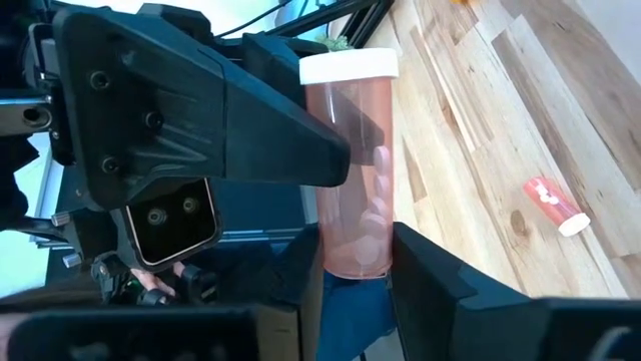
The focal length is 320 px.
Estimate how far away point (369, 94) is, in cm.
8.7
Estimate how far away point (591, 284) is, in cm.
30.5
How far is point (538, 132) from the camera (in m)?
0.353
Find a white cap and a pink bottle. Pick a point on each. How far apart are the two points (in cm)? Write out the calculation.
White cap: pixel (362, 63), depth ≈ 8.4 cm
Pink bottle: pixel (346, 76), depth ≈ 8.5 cm
Offset across the image ≈ 0.5 cm
Depth offset = 8.5 − 8.4 = 0.1 cm
Distance = √(offset across the image² + depth offset²) = √(0.5² + 0.1²) = 0.5 cm
